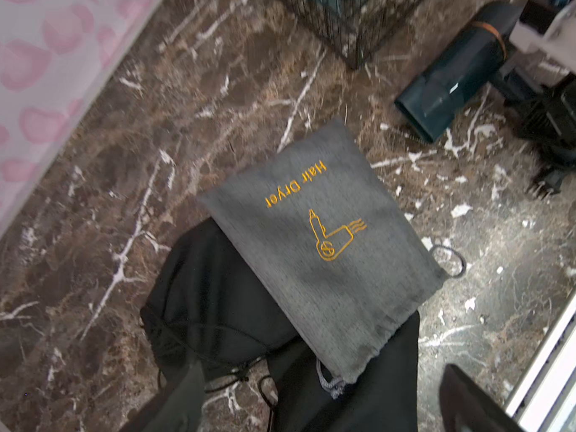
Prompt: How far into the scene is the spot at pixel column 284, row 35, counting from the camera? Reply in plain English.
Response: The camera is 16.7 inches from the spot at pixel column 284, row 35.

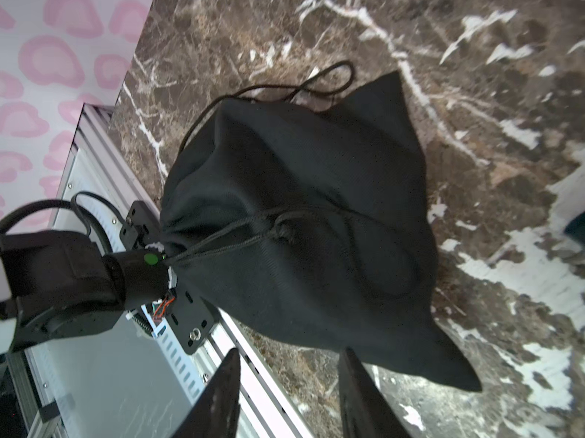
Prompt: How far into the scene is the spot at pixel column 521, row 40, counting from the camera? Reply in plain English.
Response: The camera is 6.1 inches from the spot at pixel column 521, row 40.

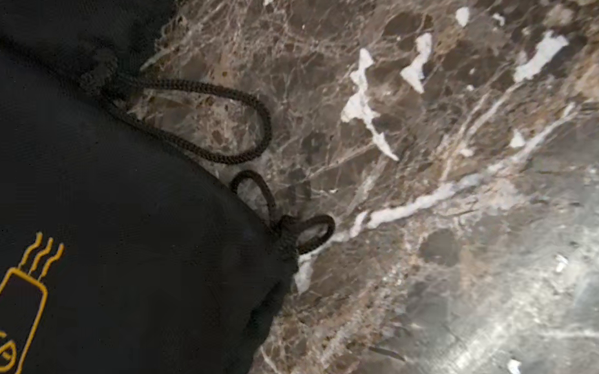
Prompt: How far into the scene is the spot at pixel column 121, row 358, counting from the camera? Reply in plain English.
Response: The camera is 7.1 inches from the spot at pixel column 121, row 358.

